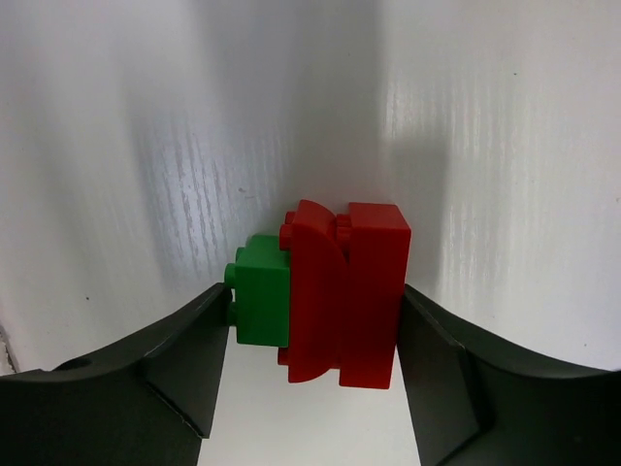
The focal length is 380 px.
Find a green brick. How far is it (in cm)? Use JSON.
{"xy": [259, 277], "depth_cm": 12.6}
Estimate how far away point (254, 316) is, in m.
0.13
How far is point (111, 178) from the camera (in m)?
0.15
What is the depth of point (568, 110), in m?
0.14
